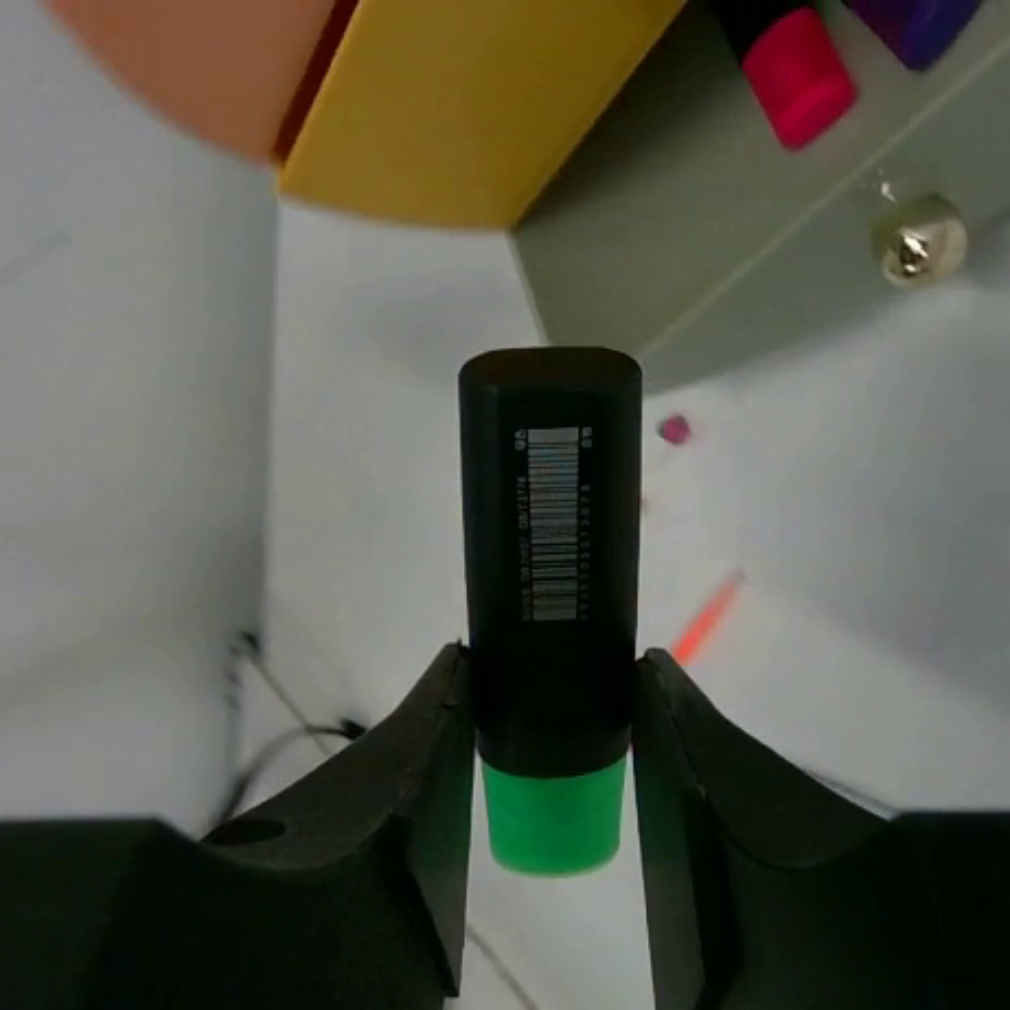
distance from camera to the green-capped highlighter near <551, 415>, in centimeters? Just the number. 11.7
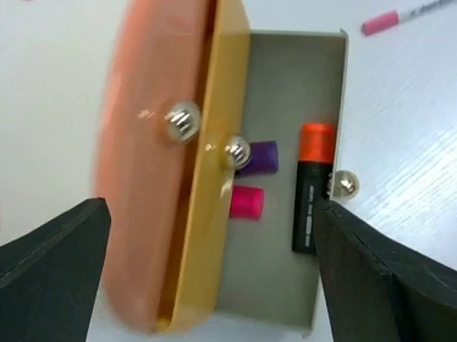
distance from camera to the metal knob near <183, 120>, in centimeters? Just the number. 23.8
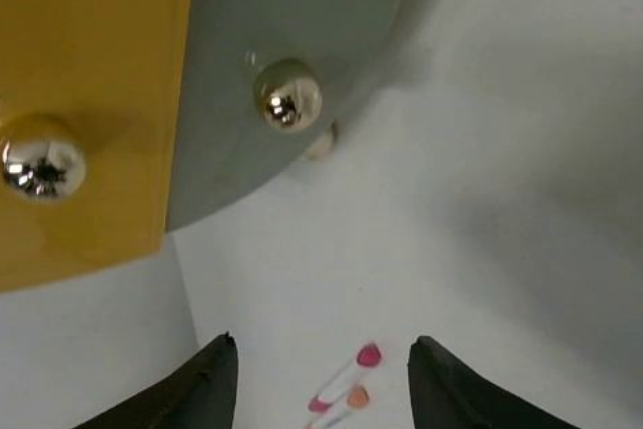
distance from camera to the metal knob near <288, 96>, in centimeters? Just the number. 16.9
